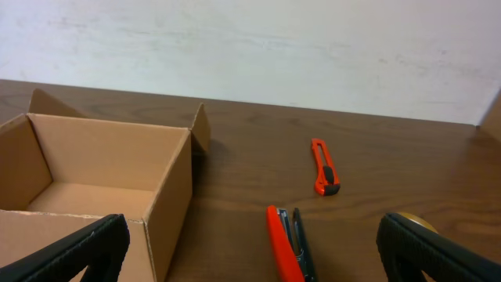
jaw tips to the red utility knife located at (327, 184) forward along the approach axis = 23 cm
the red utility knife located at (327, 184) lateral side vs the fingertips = right
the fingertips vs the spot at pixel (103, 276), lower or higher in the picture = higher
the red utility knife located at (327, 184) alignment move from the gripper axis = right: 11 cm and down: 14 cm
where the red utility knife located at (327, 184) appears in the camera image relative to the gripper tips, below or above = above
